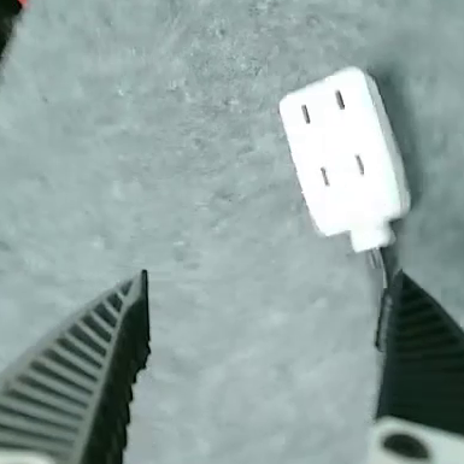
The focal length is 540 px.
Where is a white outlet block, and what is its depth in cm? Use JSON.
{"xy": [345, 169], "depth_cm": 17.7}
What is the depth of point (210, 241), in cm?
22.1
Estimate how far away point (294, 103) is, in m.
0.189
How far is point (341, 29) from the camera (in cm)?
20.2
